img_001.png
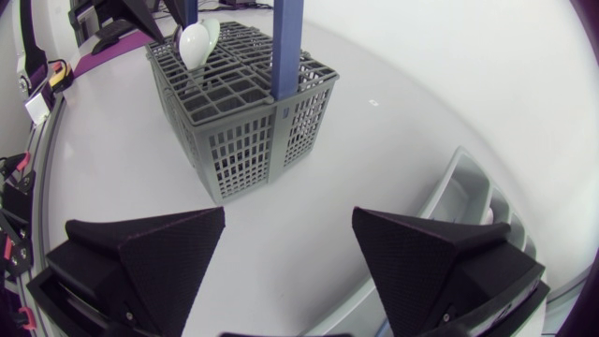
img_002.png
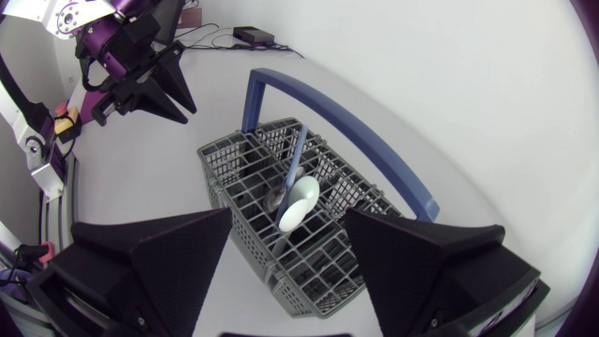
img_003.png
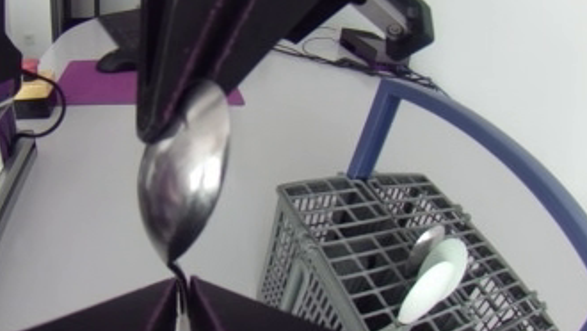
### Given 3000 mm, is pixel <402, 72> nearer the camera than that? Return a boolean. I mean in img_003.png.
true

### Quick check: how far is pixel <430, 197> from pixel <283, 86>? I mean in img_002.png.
Around 151 mm.

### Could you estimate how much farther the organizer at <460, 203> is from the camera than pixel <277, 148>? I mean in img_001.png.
61 mm, approximately.

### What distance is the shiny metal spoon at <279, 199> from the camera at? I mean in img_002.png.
Estimated at 181 mm.

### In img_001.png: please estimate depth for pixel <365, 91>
It's roughly 424 mm from the lens.

